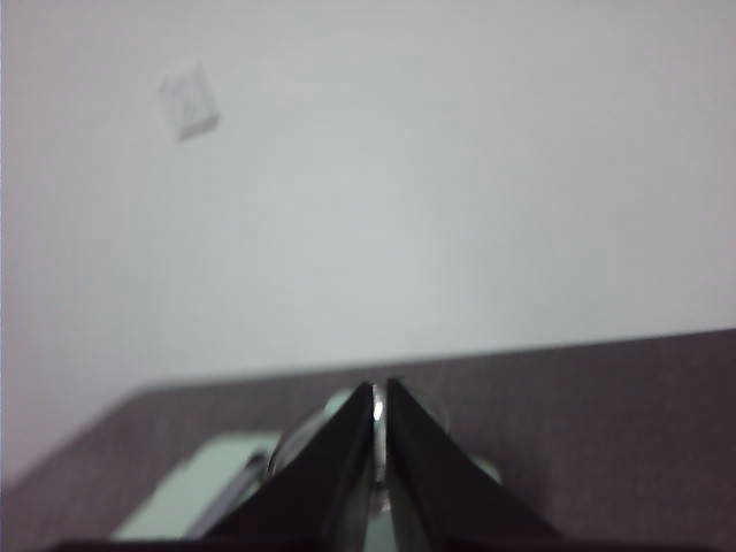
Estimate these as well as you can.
the spot at pixel (615, 228) z-depth = 27 in.
camera range to the spot at pixel (209, 363) = 40 in.
distance between the spot at pixel (615, 228) and the spot at pixel (561, 397) = 9 in.
depth of the spot at pixel (718, 160) = 25 in.
